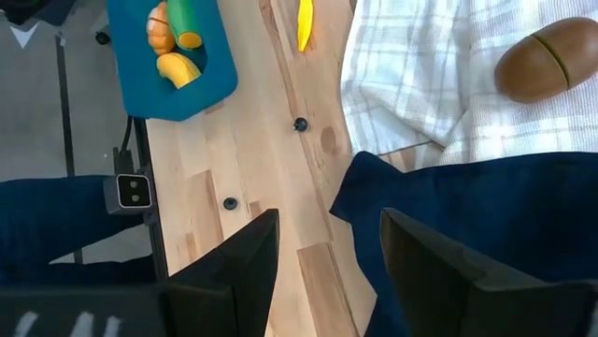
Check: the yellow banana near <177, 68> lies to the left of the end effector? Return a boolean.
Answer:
True
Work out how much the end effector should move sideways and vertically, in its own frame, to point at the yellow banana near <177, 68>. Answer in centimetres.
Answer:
Move the gripper 16.8cm to the left and 4.1cm up.
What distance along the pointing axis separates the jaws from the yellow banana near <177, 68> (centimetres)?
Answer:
Something like 29.6cm.
